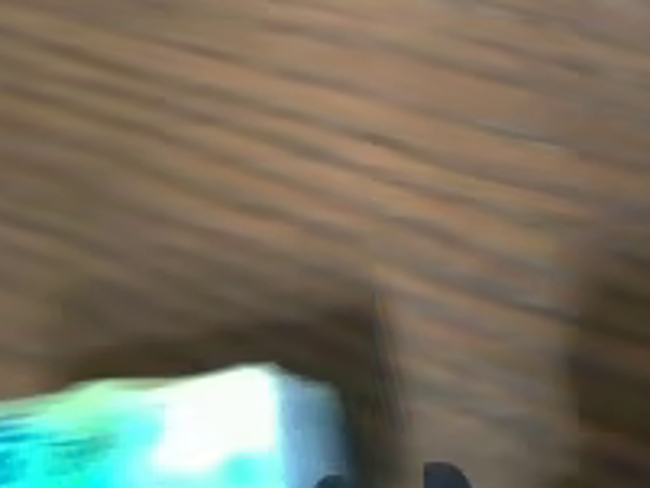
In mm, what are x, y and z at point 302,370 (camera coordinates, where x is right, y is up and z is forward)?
(-3, -19, 162)

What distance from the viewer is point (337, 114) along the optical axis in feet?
0.557

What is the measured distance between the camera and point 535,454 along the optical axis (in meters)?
0.149

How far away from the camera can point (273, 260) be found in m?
0.167

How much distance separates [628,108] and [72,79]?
96 mm

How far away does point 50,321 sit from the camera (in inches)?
6.99

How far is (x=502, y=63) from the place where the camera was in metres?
0.163

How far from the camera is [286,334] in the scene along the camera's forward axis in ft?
0.538

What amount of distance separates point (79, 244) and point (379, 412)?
0.196ft

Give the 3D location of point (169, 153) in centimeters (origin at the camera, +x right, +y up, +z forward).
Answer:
(-2.6, 1.5, 17.8)

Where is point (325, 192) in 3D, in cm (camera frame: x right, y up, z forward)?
(0.0, 0.8, 16.7)

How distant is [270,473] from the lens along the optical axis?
0.132 m

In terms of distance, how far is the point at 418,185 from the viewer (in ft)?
0.535

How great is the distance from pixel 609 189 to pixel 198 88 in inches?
2.78

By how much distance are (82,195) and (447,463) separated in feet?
0.252

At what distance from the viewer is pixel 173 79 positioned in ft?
0.594
